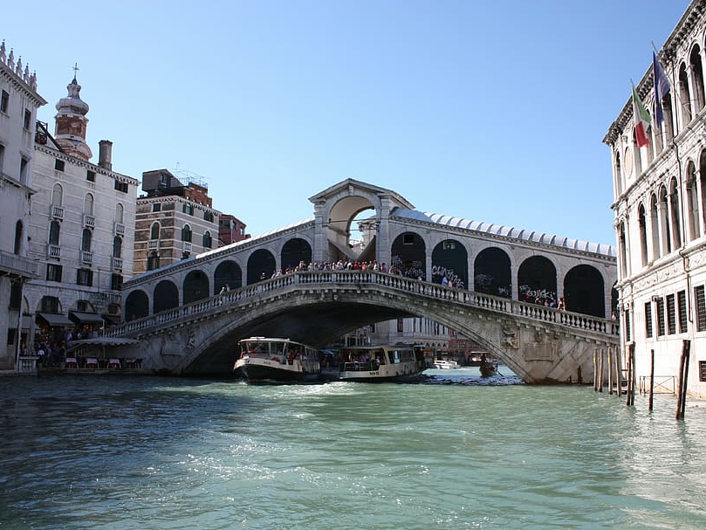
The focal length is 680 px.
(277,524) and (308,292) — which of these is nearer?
(277,524)

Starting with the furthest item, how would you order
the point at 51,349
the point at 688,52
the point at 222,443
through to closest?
the point at 51,349
the point at 688,52
the point at 222,443

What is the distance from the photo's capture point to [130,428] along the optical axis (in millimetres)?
13473

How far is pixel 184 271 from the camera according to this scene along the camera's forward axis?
37.1 metres

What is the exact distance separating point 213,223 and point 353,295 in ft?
82.8

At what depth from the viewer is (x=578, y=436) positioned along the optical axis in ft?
40.0

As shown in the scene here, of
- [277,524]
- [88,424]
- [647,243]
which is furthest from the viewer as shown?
[647,243]

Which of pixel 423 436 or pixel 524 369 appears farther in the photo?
pixel 524 369

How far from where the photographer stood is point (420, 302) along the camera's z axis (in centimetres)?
2757

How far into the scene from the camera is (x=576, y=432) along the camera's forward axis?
1265 cm

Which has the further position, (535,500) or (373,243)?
(373,243)

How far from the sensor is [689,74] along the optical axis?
1670cm

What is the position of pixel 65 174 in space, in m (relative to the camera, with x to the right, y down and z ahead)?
(-16.29, -5.15, 38.63)

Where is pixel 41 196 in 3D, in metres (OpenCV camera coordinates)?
(-16.98, -3.76, 37.14)

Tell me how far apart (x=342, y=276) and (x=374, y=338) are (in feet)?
116

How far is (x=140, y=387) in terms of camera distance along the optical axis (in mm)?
24952

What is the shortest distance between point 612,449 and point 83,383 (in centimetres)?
2100

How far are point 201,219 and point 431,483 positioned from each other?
142 ft

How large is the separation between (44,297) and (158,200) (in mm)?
12465

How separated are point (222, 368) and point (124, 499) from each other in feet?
99.8

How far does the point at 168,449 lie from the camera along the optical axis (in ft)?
35.8

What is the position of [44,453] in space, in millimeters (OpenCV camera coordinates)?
(-4705, 2871, 10374)

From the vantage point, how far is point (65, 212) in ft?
126
